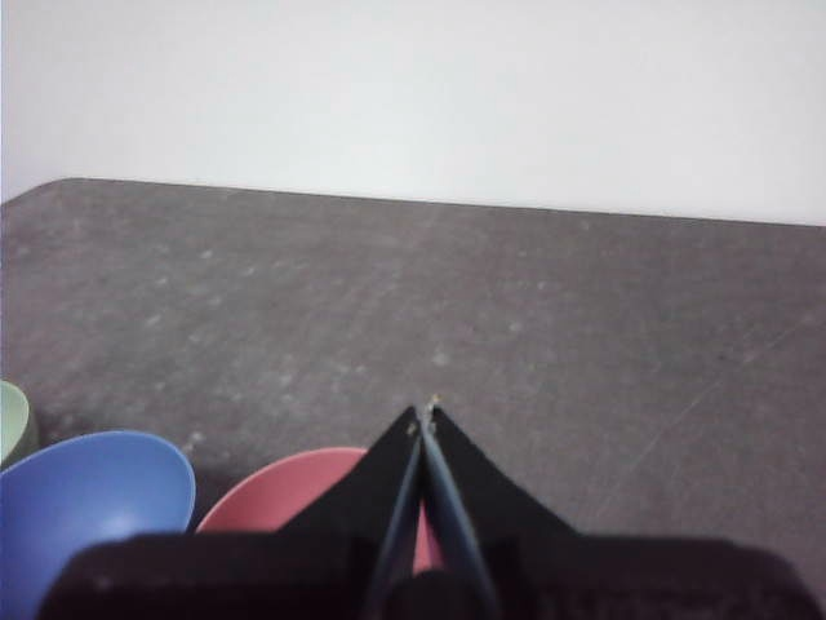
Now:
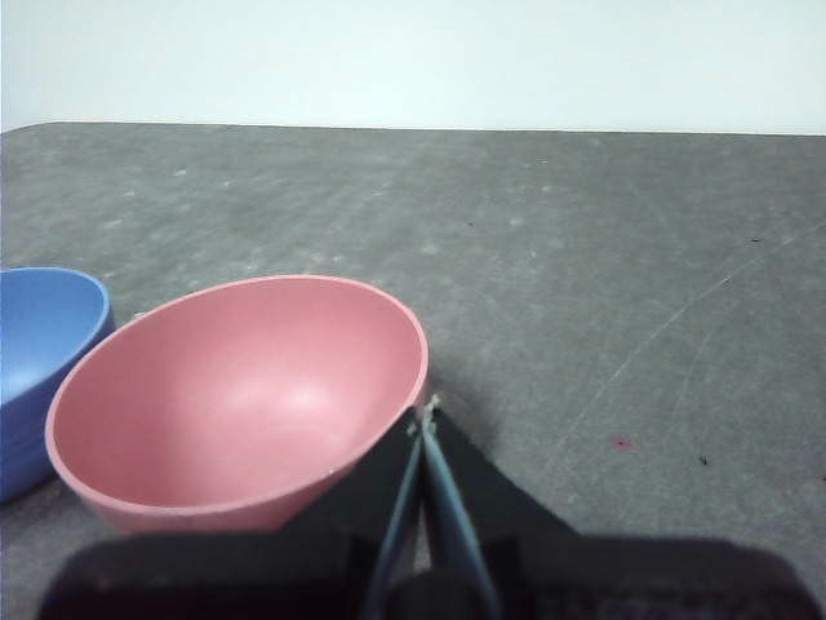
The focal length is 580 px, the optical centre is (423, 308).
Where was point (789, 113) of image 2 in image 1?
[760, 201]
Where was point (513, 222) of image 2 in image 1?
[512, 328]
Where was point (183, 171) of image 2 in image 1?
[209, 252]
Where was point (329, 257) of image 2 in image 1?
[353, 368]
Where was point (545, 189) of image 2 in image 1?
[540, 285]
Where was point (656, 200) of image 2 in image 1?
[637, 304]
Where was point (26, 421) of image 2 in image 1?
hidden
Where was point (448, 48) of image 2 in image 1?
[450, 132]
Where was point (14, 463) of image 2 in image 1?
out of view
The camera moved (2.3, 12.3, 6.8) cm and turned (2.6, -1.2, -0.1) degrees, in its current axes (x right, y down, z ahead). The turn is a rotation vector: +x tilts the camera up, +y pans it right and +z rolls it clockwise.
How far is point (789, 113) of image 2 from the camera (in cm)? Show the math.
Match in image 1: (760, 201)
Lens distortion: small
Without the rotation = (760, 201) rotated by (-2.6, 1.2, 0.1) degrees = (774, 227)
Shift in y = 227 - 113 = 114 px
Pixels from centre = 227 - 308 = -81 px
Depth = (focal length · move down - pixels from centre · move ahead) / shift = (580 · 12.3 - (-81) · 6.8) / 114 = (7134 - (-550.8)) / 114 = 7684.8 / 114 = 67.4 cm
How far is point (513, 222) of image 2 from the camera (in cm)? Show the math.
Match in image 1: (512, 328)
Lens distortion: small
Without the rotation = (512, 328) rotated by (-2.6, 1.2, 0.1) degrees = (525, 355)
Shift in y = 355 - 222 = 133 px
Pixels from centre = 355 - 308 = 47 px
Depth = (focal length · move down - pixels from centre · move ahead) / shift = (580 · 12.3 - 47 · 6.8) / 133 = (7134 - 319.6) / 133 = 6814.4 / 133 = 51.2 cm
